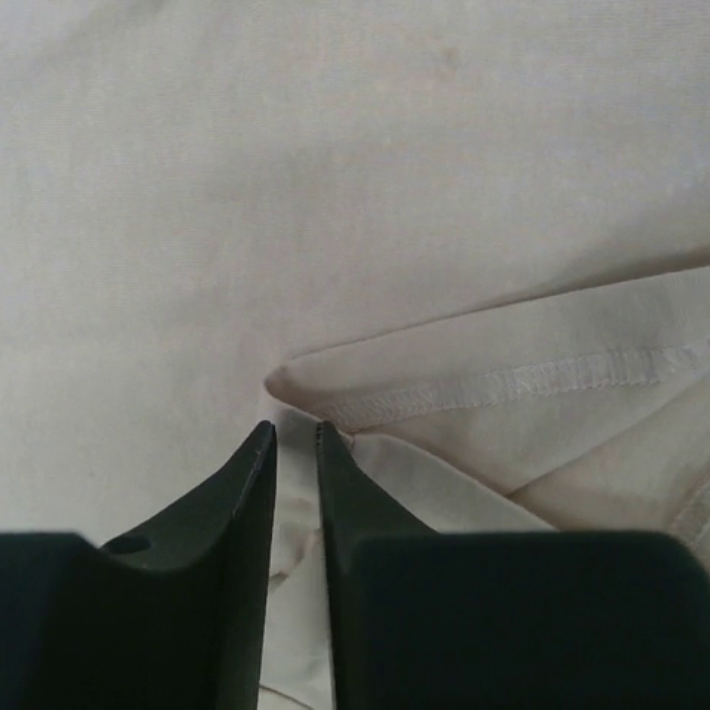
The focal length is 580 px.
Operator: If air were blown at the stitched hem at x=647, y=366 from the photo's middle outward, which way would the stitched hem at x=647, y=366 be pushed, left or right?
Robot: right
Operator: If I add a logo on one half, which half makes it overlap the part of the cloth at x=124, y=213, right or left?
Robot: left
